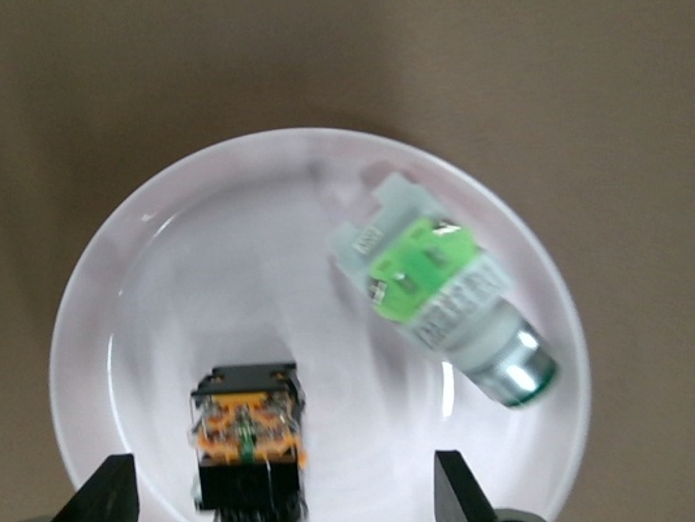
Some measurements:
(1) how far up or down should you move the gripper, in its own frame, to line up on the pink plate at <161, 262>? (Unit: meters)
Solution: 0.063 up
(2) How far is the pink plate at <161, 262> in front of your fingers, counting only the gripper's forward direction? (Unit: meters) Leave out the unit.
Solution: 0.024
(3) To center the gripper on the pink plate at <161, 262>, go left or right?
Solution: left
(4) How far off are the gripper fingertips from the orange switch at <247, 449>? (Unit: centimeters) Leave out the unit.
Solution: 1.3
